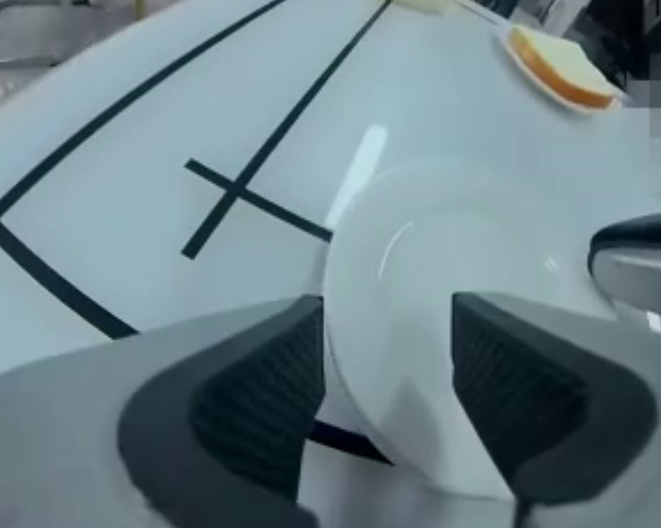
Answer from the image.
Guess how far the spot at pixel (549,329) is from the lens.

0.074 m from the camera.

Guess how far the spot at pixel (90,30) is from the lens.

1.125 m from the camera.

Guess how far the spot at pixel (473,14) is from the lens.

0.351 m from the camera.

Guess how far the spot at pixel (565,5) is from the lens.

2.123 m from the camera.

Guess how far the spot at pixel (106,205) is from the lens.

0.137 m from the camera.

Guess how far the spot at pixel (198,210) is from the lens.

0.149 m from the camera.

